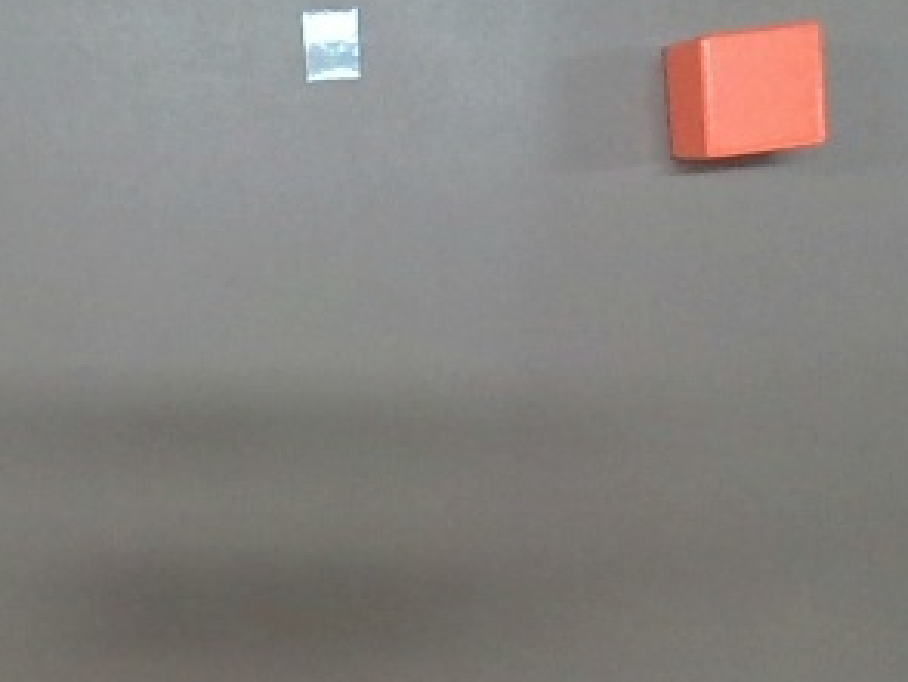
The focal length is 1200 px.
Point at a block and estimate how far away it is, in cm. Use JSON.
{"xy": [745, 91], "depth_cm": 48.3}
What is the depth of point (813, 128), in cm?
48.5
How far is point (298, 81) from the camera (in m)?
0.527
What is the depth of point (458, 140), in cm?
53.2
